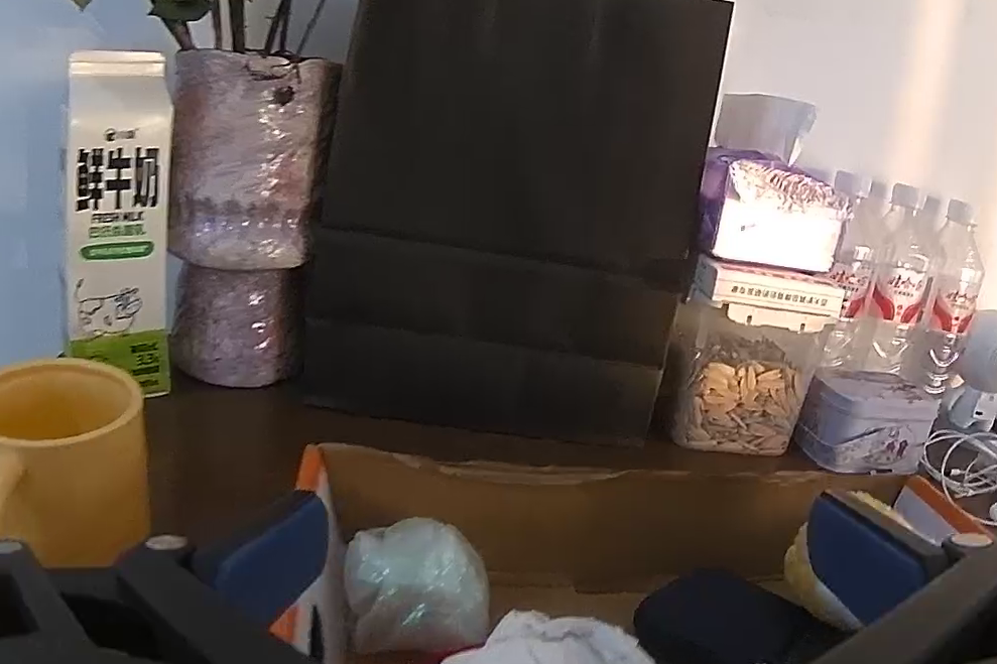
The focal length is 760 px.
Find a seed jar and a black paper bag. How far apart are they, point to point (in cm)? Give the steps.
Seed jar: at (737, 387), depth ~ 55.1 cm
Black paper bag: at (512, 205), depth ~ 50.6 cm
Gap in the image plane ~ 20.8 cm
Depth gap = 55.1 - 50.6 = 4.5 cm
Total distance = sqrt(gap in the image plane**2 + depth gap**2) = sqrt(20.8**2 + 4.5**2) = 21.3 cm
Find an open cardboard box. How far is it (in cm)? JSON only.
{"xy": [605, 495], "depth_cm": 35.8}
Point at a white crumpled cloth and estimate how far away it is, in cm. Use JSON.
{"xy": [567, 657], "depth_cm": 25.3}
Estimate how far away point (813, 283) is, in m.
0.504
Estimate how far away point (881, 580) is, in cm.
10.5
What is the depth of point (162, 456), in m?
0.407
